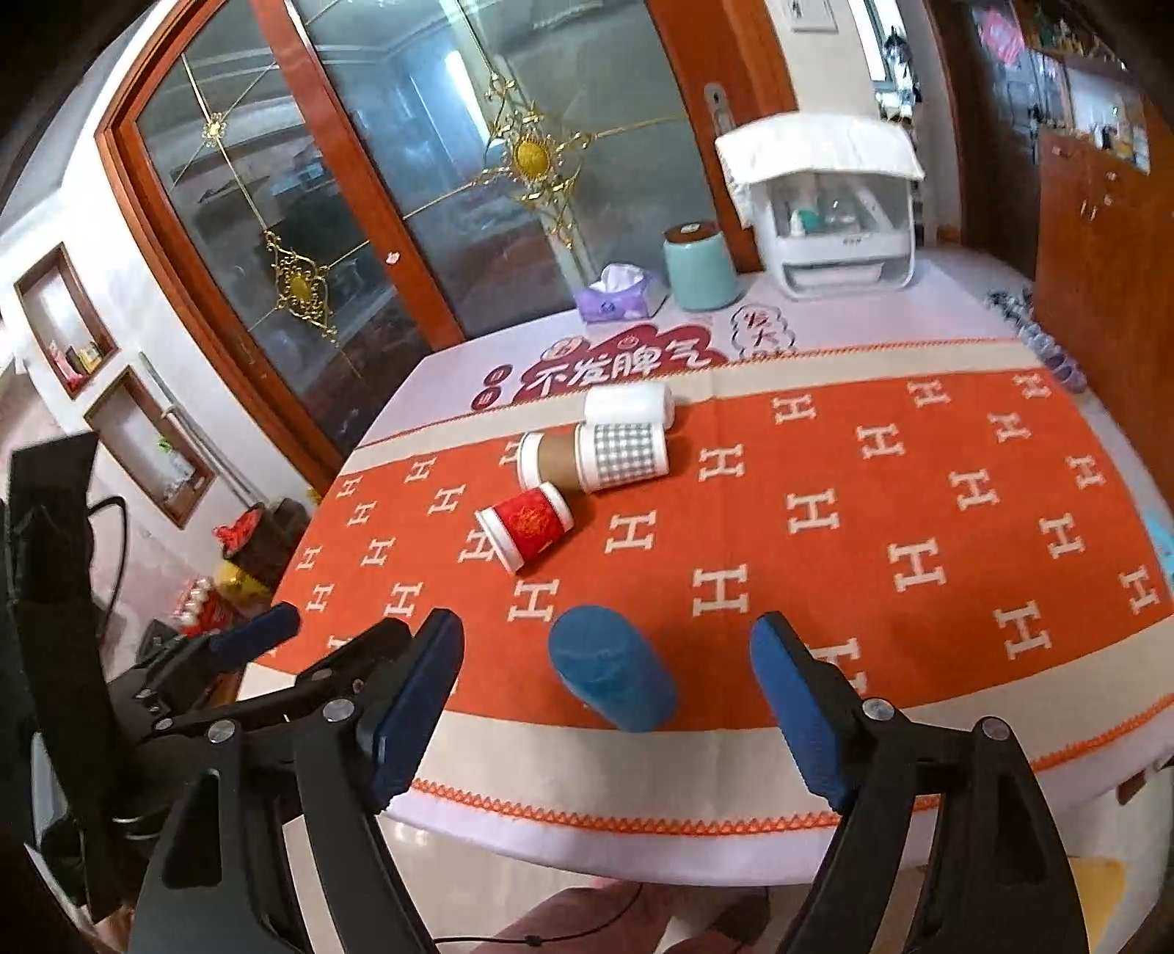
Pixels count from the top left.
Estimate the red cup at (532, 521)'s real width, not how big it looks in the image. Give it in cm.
8.4 cm

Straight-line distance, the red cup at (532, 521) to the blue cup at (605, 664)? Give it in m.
0.207 m

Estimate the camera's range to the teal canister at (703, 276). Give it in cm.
66.1 cm

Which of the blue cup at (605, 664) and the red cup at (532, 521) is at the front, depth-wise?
the blue cup

